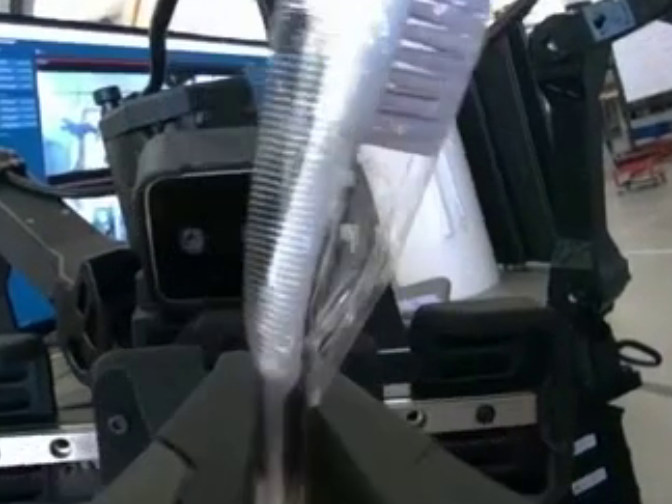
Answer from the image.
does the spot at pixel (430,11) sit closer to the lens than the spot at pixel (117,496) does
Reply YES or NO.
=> NO.
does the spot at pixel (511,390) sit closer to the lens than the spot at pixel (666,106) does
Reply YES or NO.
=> YES.
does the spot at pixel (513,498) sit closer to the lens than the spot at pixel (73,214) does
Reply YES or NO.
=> YES.
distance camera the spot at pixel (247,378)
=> 3.7 inches.
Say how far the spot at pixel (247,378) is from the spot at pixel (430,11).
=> 2.2 inches.
